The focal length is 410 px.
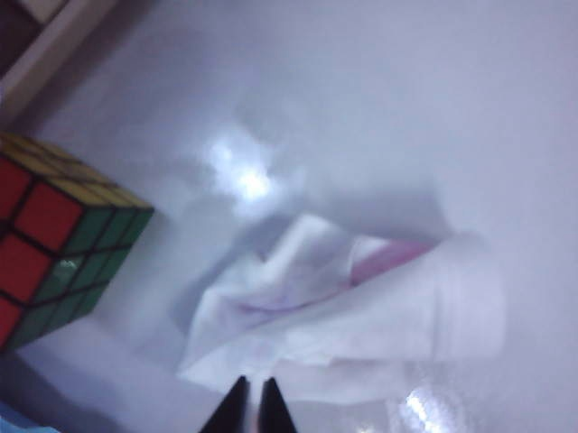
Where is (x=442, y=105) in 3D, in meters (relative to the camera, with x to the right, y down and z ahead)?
(0.063, -0.049, 0.177)

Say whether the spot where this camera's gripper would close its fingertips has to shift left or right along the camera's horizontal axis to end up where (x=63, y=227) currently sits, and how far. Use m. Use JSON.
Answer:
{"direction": "left", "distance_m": 0.065}

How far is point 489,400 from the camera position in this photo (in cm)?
18.5

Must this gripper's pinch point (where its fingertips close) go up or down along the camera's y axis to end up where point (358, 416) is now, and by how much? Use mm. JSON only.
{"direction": "down", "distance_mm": 52}

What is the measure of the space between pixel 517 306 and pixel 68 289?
0.605 ft

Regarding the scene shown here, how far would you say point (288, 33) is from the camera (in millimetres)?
179

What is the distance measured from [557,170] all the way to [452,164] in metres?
0.045

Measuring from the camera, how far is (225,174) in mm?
184

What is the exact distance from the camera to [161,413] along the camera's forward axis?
19.1 cm

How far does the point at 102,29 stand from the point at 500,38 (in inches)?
6.80

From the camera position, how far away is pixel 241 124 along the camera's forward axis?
7.17 inches

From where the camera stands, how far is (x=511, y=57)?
0.175 m

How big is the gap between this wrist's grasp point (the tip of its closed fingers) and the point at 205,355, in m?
0.075

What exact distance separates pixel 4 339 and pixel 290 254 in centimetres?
10.7

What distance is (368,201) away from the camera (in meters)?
0.181

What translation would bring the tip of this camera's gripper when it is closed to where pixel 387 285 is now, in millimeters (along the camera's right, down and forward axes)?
(43, -13, 55)

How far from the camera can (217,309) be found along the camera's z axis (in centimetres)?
17.6

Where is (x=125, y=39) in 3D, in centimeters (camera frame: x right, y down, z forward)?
(-7.5, -7.9, 18.2)

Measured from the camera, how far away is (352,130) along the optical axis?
180 mm

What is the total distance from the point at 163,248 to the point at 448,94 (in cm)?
14.3

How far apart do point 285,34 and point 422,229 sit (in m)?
0.104

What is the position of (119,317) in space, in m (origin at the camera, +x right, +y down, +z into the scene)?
(-0.081, 0.046, 0.189)
